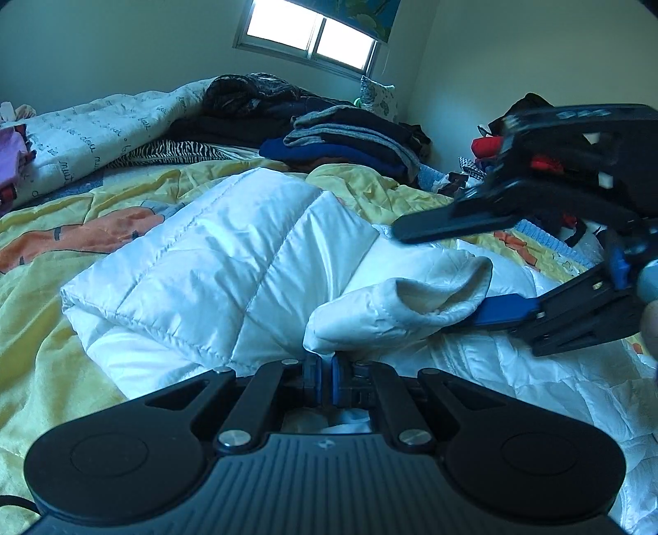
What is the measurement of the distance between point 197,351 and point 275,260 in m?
0.059

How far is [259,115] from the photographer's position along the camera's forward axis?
654mm

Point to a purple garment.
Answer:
(12, 152)

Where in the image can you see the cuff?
[435, 288]

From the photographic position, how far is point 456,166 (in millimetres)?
2225

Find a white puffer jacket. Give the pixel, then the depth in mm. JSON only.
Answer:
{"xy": [230, 263], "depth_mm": 139}

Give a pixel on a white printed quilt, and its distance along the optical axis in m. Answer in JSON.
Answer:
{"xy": [103, 127], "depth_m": 0.423}

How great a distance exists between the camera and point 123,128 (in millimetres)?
437

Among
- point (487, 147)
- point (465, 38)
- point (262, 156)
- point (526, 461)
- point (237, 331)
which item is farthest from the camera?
point (465, 38)

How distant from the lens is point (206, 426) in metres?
0.066

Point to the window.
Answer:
(312, 35)

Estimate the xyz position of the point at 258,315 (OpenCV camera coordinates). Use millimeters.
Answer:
(-29, 18, 131)

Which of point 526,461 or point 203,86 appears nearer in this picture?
point 526,461

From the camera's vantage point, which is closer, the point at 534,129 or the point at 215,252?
the point at 534,129

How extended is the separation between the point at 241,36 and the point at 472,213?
75.94 inches

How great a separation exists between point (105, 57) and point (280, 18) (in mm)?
1083

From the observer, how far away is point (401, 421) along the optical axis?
64mm

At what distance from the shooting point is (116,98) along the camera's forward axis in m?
0.656

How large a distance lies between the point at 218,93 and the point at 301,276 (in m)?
0.694

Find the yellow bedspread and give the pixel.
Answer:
[61, 370]

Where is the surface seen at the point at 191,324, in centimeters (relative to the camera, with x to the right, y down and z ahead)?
(-5.5, 2.1, 11.7)

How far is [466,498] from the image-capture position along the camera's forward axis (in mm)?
40

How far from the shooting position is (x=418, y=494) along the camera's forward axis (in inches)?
1.68
